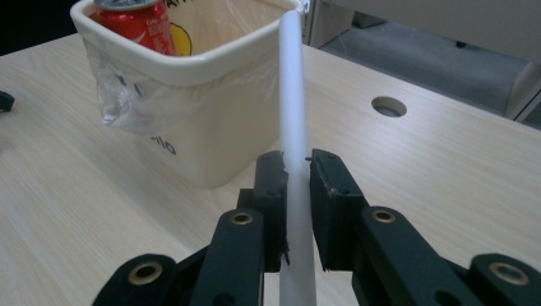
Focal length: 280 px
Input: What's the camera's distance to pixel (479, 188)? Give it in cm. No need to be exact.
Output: approximately 30 centimeters
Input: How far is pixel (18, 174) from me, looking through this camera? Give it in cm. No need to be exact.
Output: approximately 29 centimeters
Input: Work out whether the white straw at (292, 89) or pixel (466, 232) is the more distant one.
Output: pixel (466, 232)
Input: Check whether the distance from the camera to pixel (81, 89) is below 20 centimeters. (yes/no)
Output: no
